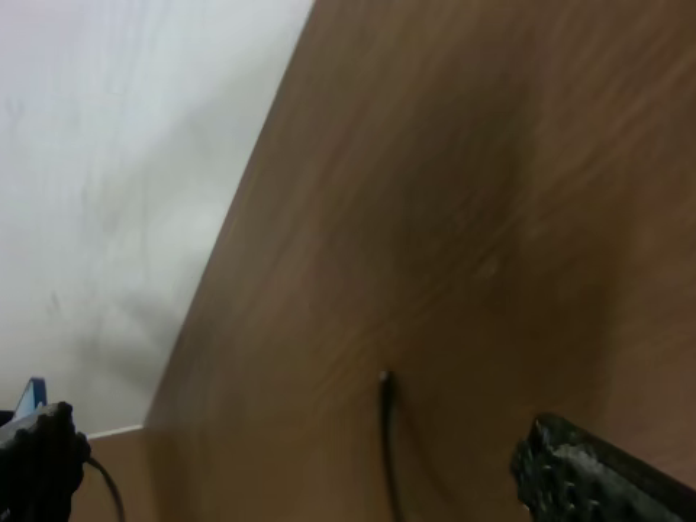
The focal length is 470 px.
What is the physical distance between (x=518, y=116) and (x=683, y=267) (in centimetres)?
9.0

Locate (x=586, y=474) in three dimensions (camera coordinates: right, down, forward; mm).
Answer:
(37, 34, 78)

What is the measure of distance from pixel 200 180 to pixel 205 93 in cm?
10.1

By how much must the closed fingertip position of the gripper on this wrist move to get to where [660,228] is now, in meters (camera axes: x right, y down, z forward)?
(0.117, -0.046, 0.079)

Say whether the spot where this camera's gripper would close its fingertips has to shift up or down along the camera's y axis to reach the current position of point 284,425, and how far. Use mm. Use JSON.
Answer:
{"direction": "down", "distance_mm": 112}

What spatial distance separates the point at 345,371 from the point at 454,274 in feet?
0.408

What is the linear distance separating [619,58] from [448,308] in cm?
13.2

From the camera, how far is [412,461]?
0.282m

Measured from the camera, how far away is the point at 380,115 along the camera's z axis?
11.48 inches

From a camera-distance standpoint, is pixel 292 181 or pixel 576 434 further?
pixel 292 181

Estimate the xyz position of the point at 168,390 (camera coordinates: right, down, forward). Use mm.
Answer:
(-298, 216, 757)

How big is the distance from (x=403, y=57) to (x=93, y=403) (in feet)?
2.544

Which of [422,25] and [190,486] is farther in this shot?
[190,486]

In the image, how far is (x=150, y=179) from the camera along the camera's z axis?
42.8 centimetres

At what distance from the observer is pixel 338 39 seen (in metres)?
0.324

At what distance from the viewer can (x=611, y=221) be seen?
187 millimetres

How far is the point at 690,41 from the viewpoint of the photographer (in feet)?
0.539

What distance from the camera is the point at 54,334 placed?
22.23 inches

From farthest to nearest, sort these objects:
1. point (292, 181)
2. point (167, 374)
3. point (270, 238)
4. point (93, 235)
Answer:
point (167, 374)
point (93, 235)
point (270, 238)
point (292, 181)

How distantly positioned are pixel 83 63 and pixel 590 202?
331mm

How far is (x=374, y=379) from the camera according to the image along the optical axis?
12.14 inches

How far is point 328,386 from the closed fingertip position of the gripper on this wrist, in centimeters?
26.6

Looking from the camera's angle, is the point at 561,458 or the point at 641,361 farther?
the point at 641,361

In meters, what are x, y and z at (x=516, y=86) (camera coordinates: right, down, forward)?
(0.075, -0.078, 0.216)

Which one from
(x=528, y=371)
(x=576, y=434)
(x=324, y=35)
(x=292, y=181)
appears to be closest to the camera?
(x=576, y=434)

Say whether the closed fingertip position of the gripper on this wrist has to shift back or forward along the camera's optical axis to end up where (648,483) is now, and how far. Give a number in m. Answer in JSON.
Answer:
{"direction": "back", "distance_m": 0.027}

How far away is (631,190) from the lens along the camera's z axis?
0.593 ft
